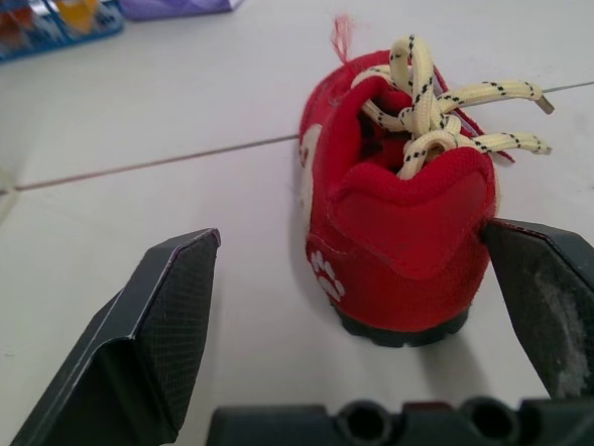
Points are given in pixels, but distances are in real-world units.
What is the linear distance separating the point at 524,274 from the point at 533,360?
0.02 metres

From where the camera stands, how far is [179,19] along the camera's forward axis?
37.0cm

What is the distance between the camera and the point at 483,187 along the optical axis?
0.09 m

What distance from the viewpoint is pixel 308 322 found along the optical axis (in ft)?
0.40

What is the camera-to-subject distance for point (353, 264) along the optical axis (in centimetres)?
10.4

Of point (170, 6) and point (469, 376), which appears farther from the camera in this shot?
point (170, 6)

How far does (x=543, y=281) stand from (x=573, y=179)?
0.10m

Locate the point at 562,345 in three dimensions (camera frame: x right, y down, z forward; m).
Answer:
(0.047, 0.022, 0.068)

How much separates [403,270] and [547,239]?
0.03 metres

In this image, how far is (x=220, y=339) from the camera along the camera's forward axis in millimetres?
122

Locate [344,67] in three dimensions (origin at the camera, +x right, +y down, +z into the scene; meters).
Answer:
(0.020, -0.065, 0.164)

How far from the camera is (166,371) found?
0.223ft

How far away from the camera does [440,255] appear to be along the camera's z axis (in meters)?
0.09

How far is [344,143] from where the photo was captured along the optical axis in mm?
109

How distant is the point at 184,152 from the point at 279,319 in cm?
11.4

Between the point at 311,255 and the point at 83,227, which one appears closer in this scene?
the point at 311,255

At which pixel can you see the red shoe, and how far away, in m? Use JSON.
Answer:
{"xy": [402, 217], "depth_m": 0.088}

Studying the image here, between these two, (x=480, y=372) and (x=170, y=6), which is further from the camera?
(x=170, y=6)
